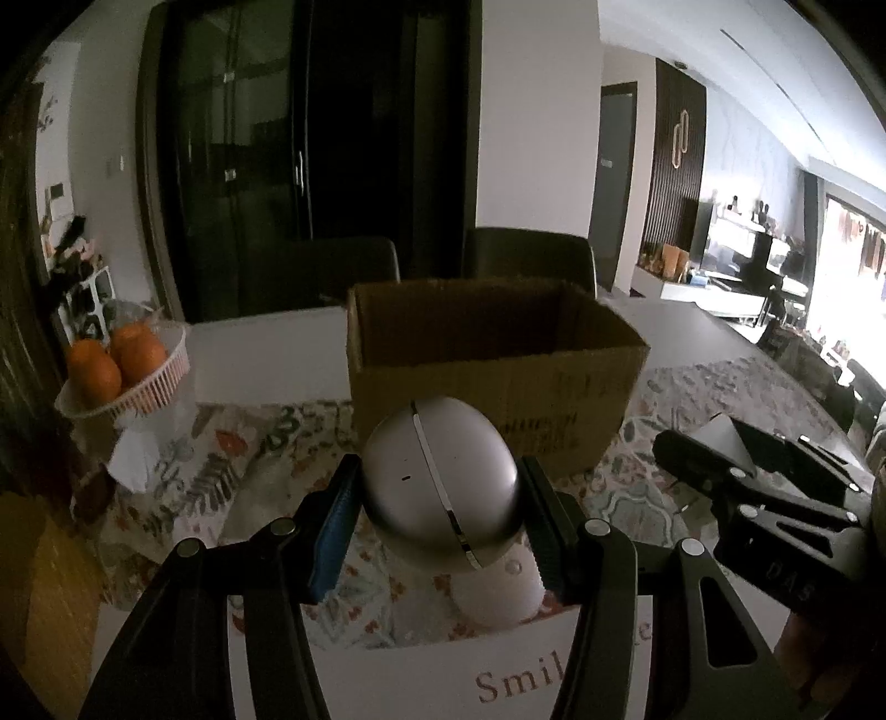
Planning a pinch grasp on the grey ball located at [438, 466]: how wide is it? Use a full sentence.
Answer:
A grasp on the grey ball located at [438, 466] requires a jaw opening of about 4.7 centimetres.
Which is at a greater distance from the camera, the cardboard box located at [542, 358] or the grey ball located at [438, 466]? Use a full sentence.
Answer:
For the cardboard box located at [542, 358] versus the grey ball located at [438, 466], the deeper object is the cardboard box.
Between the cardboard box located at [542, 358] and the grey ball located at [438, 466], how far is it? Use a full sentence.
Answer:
The actual distance between the grey ball located at [438, 466] and the cardboard box located at [542, 358] is close to 13.7 centimetres.
